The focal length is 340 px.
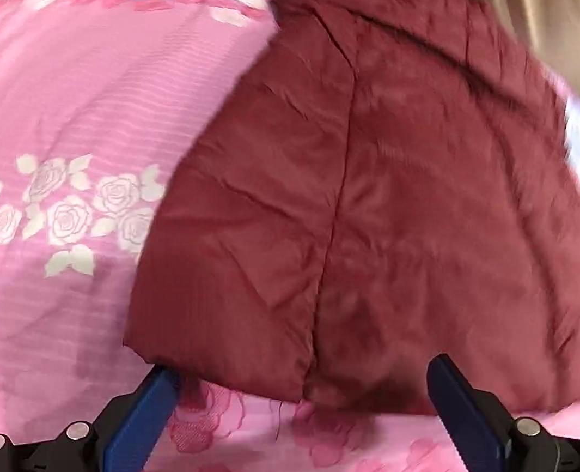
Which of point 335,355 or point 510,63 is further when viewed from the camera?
point 510,63

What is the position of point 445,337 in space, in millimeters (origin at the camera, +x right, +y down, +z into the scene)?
(70, 45, 135)

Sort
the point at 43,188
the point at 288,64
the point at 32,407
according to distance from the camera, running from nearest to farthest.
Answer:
1. the point at 32,407
2. the point at 43,188
3. the point at 288,64

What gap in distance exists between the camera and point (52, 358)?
0.321ft

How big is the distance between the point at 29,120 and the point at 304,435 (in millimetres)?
214

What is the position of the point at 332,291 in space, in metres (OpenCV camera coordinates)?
(0.017, 0.022, 0.129)

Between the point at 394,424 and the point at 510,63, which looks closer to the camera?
the point at 394,424

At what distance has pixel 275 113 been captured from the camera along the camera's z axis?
0.17m

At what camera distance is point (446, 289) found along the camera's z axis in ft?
0.48

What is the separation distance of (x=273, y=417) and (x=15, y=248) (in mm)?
133

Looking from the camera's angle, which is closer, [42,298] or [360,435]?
[42,298]

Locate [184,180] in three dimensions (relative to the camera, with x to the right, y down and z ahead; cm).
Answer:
(-4.2, -2.2, 12.8)

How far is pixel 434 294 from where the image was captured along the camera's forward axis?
0.14 m

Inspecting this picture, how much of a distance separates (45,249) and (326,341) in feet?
0.40

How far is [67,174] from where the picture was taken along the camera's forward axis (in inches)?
5.19

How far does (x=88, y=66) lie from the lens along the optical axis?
167 millimetres

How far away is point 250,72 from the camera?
0.18 m

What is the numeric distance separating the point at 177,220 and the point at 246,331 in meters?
0.05

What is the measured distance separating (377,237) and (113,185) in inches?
4.91

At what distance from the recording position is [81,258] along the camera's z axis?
0.391 ft

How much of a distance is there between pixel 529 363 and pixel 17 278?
26.2 centimetres

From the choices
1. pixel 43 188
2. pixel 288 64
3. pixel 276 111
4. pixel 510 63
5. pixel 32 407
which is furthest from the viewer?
pixel 510 63

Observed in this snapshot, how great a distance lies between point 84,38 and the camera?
7.05 inches
